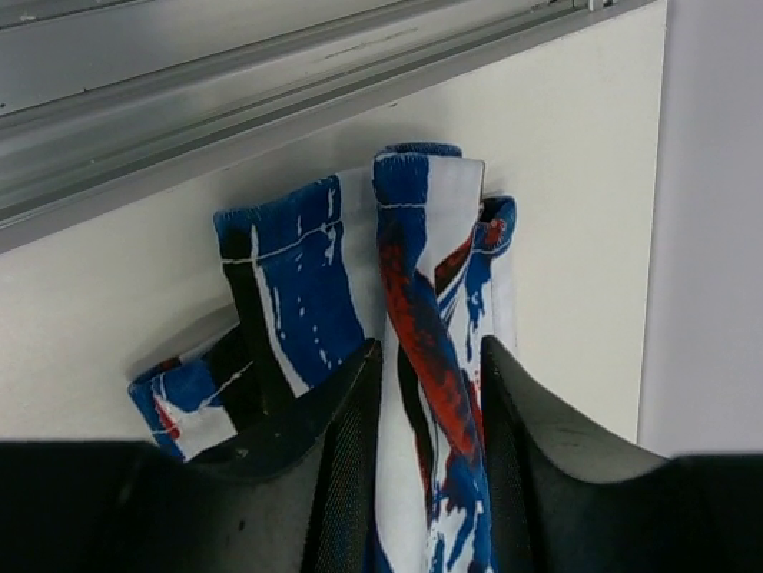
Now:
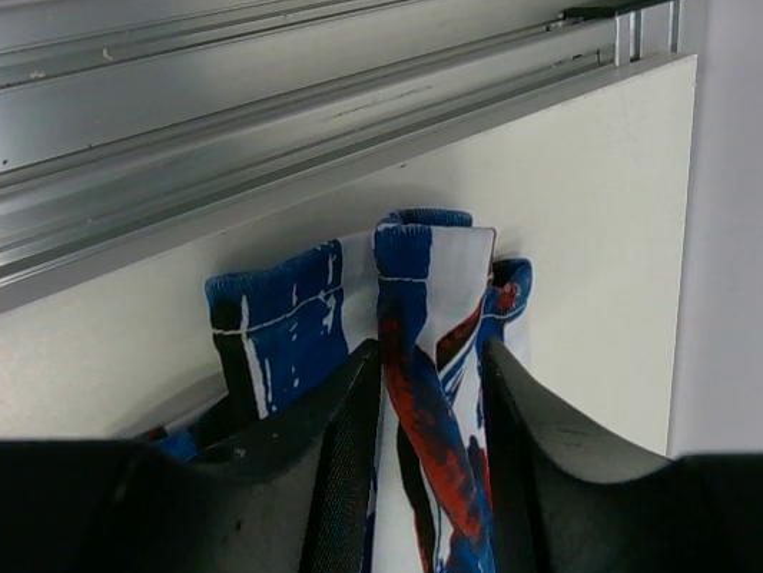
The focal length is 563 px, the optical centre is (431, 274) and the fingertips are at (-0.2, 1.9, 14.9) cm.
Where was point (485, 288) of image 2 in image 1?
[476, 218]
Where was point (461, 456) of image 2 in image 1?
[457, 376]
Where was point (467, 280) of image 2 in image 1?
[461, 206]
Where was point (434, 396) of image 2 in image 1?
[433, 317]
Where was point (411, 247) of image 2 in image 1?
[410, 174]
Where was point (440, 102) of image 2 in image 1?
[426, 45]
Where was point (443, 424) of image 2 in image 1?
[441, 345]
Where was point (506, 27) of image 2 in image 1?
out of view
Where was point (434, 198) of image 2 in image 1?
[425, 134]
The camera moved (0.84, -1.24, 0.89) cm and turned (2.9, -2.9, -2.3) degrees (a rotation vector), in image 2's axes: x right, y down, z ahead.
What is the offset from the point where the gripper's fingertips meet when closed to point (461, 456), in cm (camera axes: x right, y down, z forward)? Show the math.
Match in image 1: (457, 376)
Lens distortion: small
Without the rotation = (457, 376) rotated by (-2.9, 2.9, 2.3) degrees = (481, 408)
Disparity in y = 408 - 456 = -48 px
Pixels from centre = 408 - 274 = 134 px
Depth = (focal length * move down - pixels from centre * move ahead) / disparity = (563 * (-1.24) - 134 * 0.89) / (-48) = (-698.12 - 119.26) / (-48) = -817.38 / (-48) = 17.0 cm
Right of the camera = (x - centre x) * depth / focal length = (461 - 431) * 17.0 / 563 = 0.9 cm
Down from the camera = (y - centre y) * depth / focal length = (456 - 274) * 17.0 / 563 = 5.5 cm
From the fingertips = (right, down, depth) - fingertips = (0.9, 5.5, 17.0) - (-0.2, 1.9, 14.9) = (1.1, 3.6, 2.1) cm
Between the fingers? no
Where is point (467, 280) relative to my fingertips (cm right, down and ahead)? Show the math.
Match in image 1: (461, 206)
Lens distortion: small
Without the rotation = (461, 206) rotated by (-2.9, 2.9, 2.3) degrees = (492, 236)
Disparity in y = 236 - 280 = -44 px
Pixels from centre = 236 - 274 = -38 px
Depth = (focal length * move down - pixels from centre * move ahead) / disparity = (563 * (-1.24) - (-38) * 0.89) / (-44) = (-698.12 - (-33.82)) / (-44) = -664.3 / (-44) = 15.1 cm
Right of the camera = (x - centre x) * depth / focal length = (467 - 431) * 15.1 / 563 = 1.0 cm
Down from the camera = (y - centre y) * depth / focal length = (280 - 274) * 15.1 / 563 = 0.2 cm
From the fingertips = (right, down, depth) - fingertips = (1.0, 0.2, 15.1) - (-0.2, 1.9, 14.9) = (1.2, -1.7, 0.2) cm
Between the fingers? maybe
